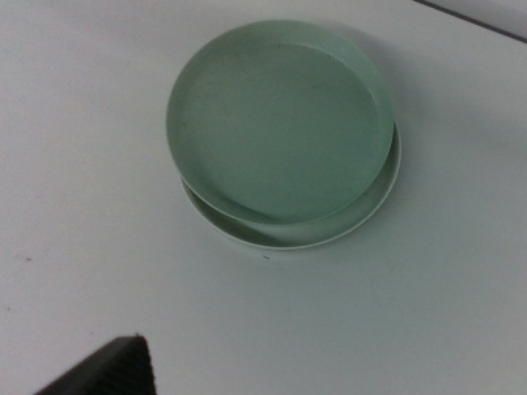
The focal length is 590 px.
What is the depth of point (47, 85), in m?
0.550
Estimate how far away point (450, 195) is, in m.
0.491
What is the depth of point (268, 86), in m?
0.534
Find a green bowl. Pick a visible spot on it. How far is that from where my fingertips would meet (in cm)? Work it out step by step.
Where the fingertips would meet: pixel (375, 388), depth ≈ 11.9 cm
Green bowl: pixel (280, 122), depth ≈ 52.0 cm
Forward = object depth − fingertip depth = 52.0 − 11.9 = 40.1 cm
Right of the fingertips ≈ -5.9 cm
Down from the fingertips ≈ -12.6 cm
Distance = √(forward² + right² + down²) = √(40.1² + (-5.9)² + (-12.6)²) = 42.4 cm
